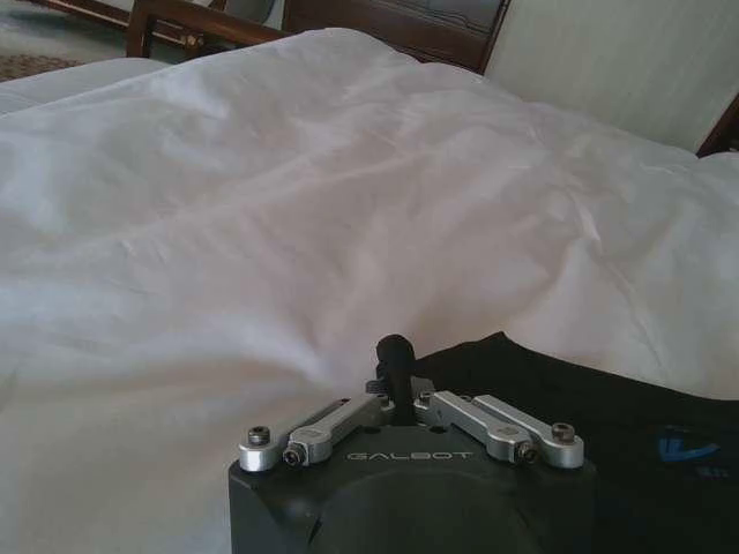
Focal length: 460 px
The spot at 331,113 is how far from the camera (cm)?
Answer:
about 56.4 cm
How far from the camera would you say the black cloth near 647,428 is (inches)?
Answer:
about 9.1 in
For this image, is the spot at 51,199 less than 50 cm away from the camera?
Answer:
yep
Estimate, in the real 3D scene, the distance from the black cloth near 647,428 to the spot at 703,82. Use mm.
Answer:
about 3472 mm
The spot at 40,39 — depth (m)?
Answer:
about 2.405 m
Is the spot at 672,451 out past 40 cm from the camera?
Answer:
nope
